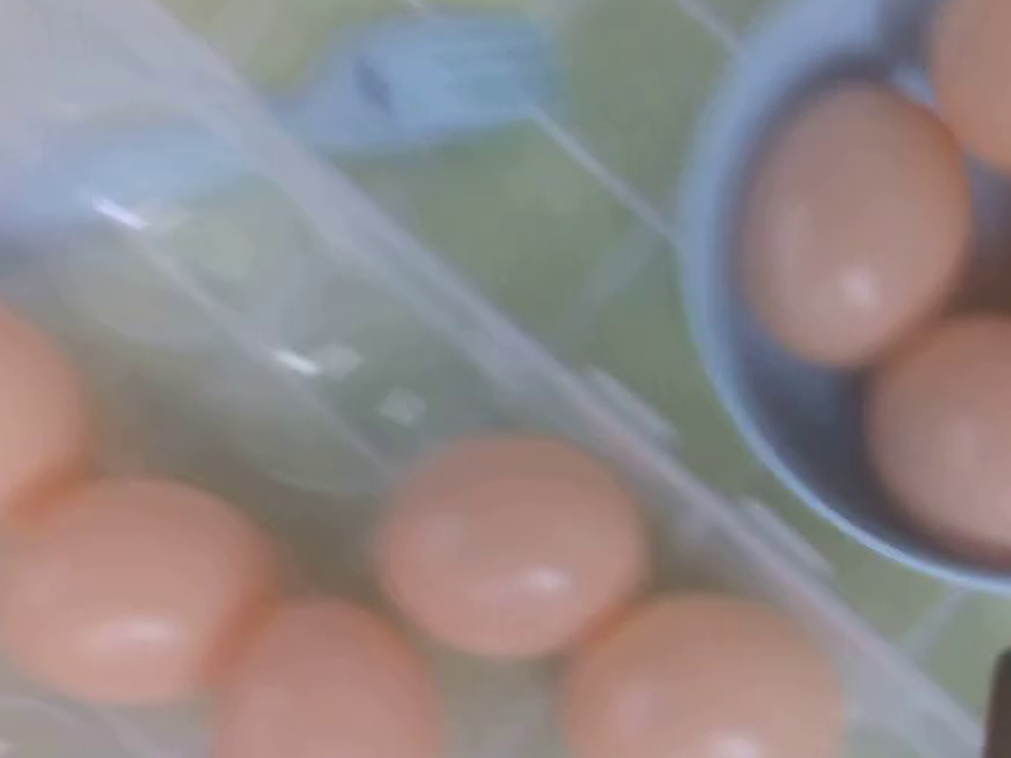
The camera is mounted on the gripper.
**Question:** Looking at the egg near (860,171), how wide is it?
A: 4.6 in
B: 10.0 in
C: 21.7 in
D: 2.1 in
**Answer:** D: 2.1 in

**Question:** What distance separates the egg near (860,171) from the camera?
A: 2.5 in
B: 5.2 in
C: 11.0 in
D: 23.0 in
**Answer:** C: 11.0 in

